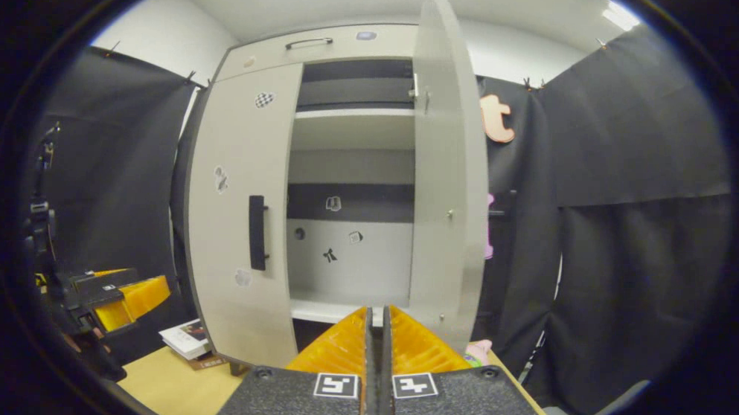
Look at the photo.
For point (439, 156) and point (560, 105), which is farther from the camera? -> point (560, 105)
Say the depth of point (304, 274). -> 0.691 m
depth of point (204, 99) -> 0.430 m
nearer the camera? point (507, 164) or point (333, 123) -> point (333, 123)
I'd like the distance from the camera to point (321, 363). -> 0.075 m
